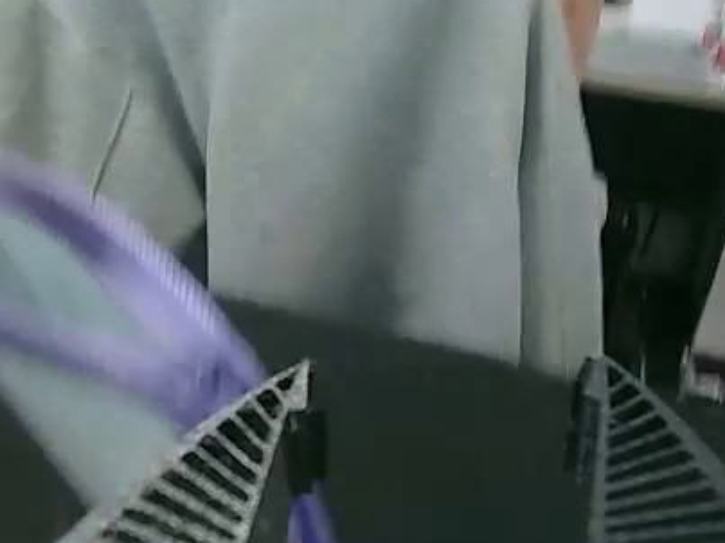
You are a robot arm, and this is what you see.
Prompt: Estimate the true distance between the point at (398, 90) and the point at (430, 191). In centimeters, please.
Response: approx. 9.3 cm

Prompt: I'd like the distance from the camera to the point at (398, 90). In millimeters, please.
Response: approx. 686 mm

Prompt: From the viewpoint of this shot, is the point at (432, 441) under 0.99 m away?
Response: yep

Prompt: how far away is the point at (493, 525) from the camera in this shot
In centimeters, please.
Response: approx. 36.5 cm

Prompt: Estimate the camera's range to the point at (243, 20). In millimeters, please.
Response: approx. 692 mm

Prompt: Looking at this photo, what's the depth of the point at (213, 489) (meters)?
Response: approx. 0.100 m

